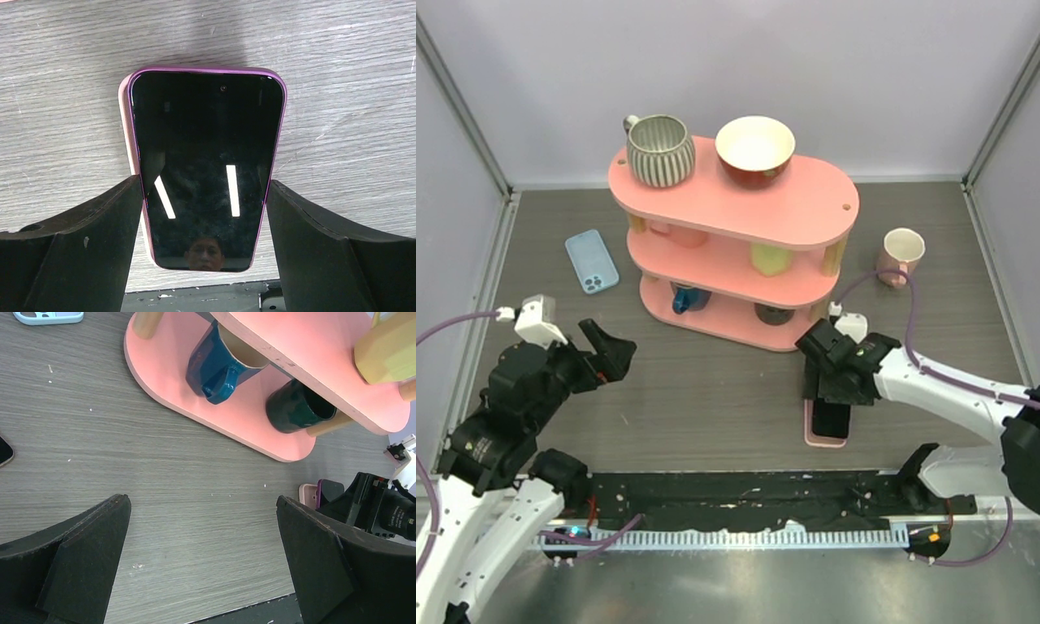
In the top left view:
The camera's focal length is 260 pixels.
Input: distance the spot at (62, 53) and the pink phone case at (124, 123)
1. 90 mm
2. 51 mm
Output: 2.
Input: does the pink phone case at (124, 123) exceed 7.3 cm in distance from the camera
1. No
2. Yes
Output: 2.
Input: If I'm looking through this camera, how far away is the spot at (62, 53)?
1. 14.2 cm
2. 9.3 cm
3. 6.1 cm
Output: 1.
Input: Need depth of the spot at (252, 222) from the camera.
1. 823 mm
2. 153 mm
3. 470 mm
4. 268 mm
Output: 2.
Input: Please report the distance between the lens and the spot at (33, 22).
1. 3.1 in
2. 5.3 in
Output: 2.
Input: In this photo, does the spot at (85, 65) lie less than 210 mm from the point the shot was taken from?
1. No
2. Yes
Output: 2.
